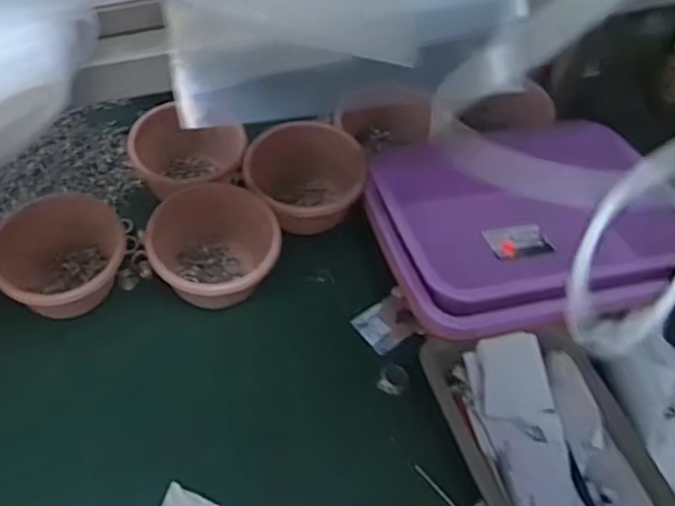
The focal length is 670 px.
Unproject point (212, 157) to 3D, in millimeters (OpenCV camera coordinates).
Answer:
(-171, -130, 889)

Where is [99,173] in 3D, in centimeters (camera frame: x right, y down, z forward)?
(-32.4, -10.7, 86.8)

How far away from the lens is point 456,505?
27.33 inches

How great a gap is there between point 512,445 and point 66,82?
0.553 metres

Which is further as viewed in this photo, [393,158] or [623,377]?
[393,158]

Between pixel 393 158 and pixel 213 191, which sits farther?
pixel 393 158

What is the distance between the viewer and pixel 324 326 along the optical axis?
799 millimetres

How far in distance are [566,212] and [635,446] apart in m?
0.249

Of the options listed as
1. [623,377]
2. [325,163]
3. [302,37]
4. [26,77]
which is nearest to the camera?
[26,77]

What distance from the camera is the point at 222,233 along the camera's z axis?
0.790 metres

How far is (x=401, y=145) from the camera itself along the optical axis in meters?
0.923

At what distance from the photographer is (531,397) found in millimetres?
731

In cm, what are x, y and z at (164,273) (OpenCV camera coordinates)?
(-19.2, 2.2, 72.9)

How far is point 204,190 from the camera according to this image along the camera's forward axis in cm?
76.6

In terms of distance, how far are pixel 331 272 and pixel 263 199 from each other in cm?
12.3

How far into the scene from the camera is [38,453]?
0.749 meters

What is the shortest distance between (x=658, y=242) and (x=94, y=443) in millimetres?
659

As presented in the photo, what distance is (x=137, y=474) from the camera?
77.8cm

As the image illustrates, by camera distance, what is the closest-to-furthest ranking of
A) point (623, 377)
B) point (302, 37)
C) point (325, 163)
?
point (302, 37), point (623, 377), point (325, 163)

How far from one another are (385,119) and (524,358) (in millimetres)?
367

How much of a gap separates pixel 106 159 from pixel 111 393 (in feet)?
1.032

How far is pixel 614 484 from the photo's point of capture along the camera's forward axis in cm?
68.8

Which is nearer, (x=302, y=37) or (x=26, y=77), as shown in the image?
(x=26, y=77)
